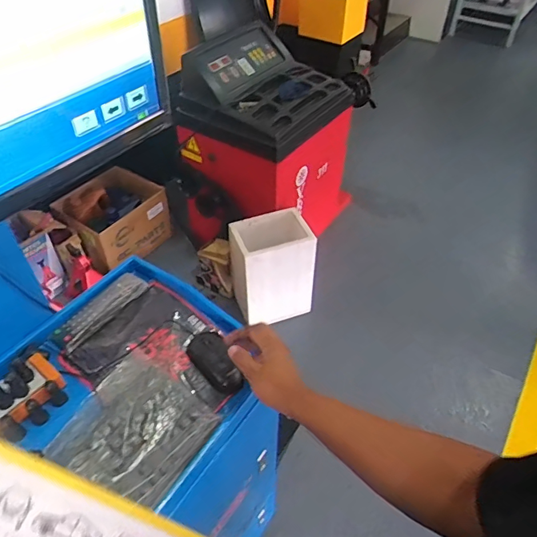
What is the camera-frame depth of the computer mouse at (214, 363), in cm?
73.3
